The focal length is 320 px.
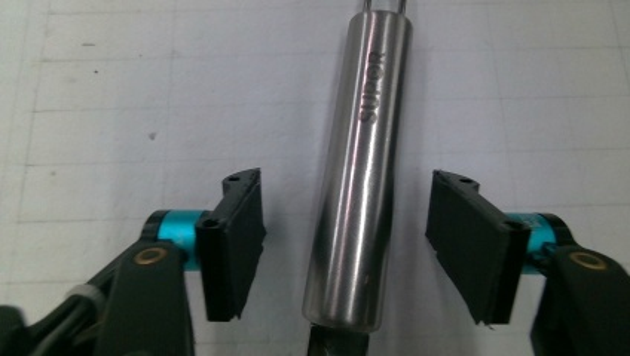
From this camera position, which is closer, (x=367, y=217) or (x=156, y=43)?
(x=367, y=217)

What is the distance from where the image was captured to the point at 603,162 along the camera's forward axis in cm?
11.3

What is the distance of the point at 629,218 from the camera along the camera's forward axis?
10.9cm

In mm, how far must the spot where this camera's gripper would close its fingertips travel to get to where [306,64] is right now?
51

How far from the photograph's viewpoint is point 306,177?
0.111 metres

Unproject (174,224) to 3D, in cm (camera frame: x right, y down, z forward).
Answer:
(-3.2, 1.1, 7.4)

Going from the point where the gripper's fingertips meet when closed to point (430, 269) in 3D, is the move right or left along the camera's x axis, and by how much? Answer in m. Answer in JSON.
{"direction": "right", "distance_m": 0.028}

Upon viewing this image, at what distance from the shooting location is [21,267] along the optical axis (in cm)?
10.4

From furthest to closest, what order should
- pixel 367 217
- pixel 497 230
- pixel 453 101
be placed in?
pixel 453 101 > pixel 367 217 > pixel 497 230

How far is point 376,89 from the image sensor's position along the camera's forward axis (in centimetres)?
10.2

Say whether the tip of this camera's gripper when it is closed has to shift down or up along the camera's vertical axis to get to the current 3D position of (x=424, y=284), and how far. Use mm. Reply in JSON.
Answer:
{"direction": "down", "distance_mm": 27}

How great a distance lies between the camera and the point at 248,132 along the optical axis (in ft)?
0.373

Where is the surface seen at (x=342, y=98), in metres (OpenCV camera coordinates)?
(0.009, -0.026, 0.105)

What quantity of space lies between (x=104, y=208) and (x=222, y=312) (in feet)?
0.219

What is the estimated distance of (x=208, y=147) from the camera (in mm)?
112

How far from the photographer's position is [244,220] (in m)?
0.076

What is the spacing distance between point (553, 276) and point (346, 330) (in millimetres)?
50

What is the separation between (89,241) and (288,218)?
0.218 ft

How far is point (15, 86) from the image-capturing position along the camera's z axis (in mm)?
116

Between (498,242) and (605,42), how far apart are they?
0.372ft

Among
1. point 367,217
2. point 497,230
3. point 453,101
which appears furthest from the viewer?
point 453,101

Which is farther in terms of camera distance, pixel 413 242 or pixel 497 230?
pixel 413 242

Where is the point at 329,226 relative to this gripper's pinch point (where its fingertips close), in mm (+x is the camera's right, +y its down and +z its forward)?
(-5, 7, -19)

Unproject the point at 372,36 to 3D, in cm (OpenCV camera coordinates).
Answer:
(1.9, -4.6, 10.5)

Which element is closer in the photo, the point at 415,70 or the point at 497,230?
the point at 497,230

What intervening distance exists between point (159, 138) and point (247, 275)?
63 millimetres

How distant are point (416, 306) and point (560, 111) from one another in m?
0.087
